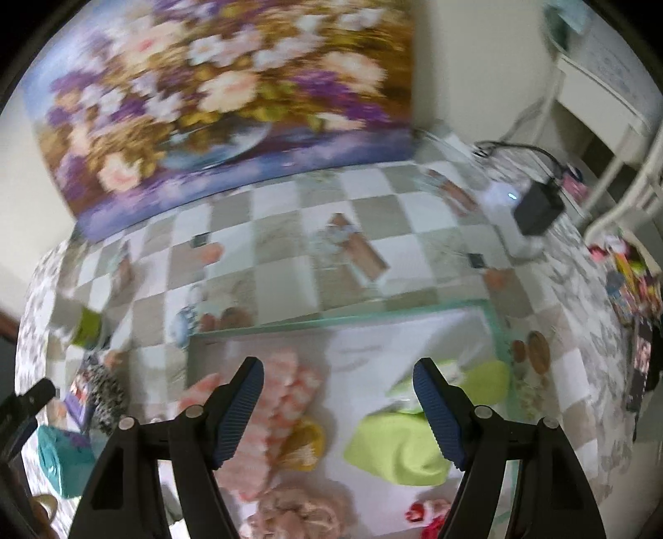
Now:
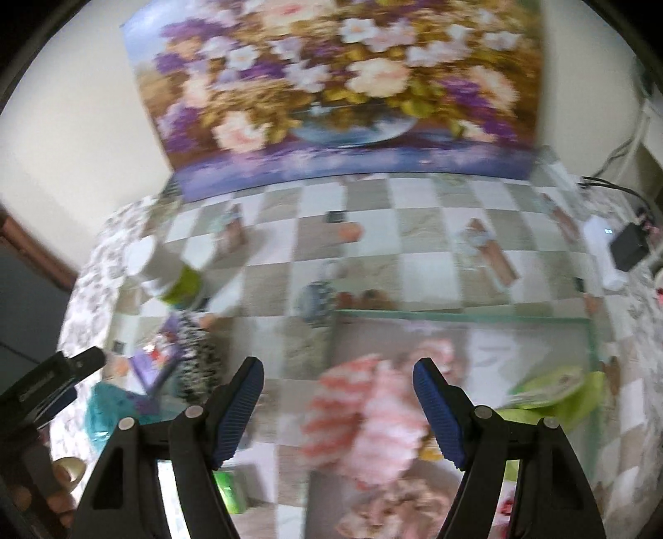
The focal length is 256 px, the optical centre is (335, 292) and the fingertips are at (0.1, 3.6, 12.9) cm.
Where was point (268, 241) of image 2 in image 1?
[149, 274]
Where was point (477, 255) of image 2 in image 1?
[338, 252]
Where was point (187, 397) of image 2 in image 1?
[103, 428]
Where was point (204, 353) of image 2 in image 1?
[106, 387]
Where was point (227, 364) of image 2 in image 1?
[129, 394]
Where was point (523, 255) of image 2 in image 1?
[398, 241]
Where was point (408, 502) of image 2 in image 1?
[290, 511]
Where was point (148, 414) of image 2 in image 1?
[82, 446]
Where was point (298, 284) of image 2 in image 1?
[171, 312]
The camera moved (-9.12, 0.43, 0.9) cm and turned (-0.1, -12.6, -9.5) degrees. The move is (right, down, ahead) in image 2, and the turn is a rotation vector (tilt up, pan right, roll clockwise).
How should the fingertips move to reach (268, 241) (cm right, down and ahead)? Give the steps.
Match in image 1: (149, 274)
Lens distortion: too large to triangulate
Depth ≈ 31.0 cm
Right of the camera ≈ -8.5 cm
Down from the camera ≈ -6.4 cm
From the fingertips = (right, down, depth) - fingertips = (-8.5, -6.4, 31.0) - (0.1, 3.6, 12.9) = (-8.6, -10.0, 18.1) cm
Would the fingertips close on that exact spot? no
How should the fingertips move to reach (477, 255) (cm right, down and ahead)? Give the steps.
Match in image 1: (338, 252)
Lens distortion: too large to triangulate
Depth ≈ 25.3 cm
Right of the camera ≈ 15.9 cm
Down from the camera ≈ -4.1 cm
From the fingertips = (right, down, depth) - fingertips = (15.9, -4.1, 25.3) - (0.1, 3.6, 12.9) = (15.8, -7.7, 12.4) cm
Would the fingertips close on that exact spot? no
